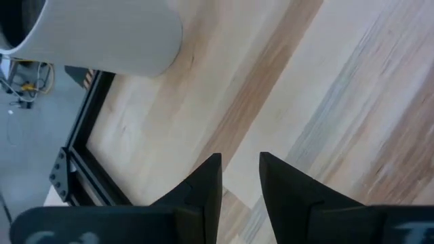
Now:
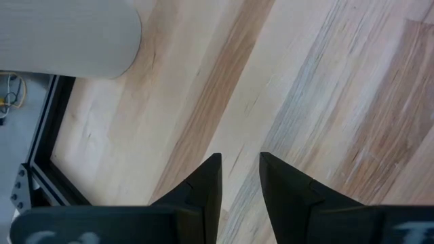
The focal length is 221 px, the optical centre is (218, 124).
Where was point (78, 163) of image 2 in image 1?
[111, 151]
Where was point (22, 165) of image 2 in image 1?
[62, 148]
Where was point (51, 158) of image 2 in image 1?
[86, 145]
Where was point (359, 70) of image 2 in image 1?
[390, 90]
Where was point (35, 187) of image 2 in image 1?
[72, 170]
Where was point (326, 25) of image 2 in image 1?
[361, 46]
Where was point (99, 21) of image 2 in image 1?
[149, 26]
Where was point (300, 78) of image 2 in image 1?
[331, 93]
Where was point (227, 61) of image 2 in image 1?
[262, 71]
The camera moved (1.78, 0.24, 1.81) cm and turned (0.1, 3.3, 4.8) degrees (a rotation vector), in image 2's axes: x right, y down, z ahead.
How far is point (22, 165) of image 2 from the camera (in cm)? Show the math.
Match in image 1: (62, 148)
Lens distortion: small
With the camera's turn undone = (62, 148) rotated by (-0.1, -3.3, -4.8) degrees = (45, 164)
Parallax in x = 45 − 22 = 23 px
Pixels from centre = 45 − 218 = -173 px
Depth = (focal length × move right − pixels from centre × move ahead) ÷ parallax = (221 × 1.78 − (-173) × 1.81) ÷ 23 = (393.38 − (-313.13)) ÷ 23 = 706.51 ÷ 23 = 30.7 cm
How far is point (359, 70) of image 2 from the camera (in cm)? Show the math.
Match in image 1: (390, 90)
Lens distortion: small
With the camera's turn undone = (390, 90) rotated by (-0.1, -3.3, -4.8) degrees = (367, 79)
Parallax in y = 79 − 70 = 9 px, too small to triangulate
Depth ≈ 15.1 cm
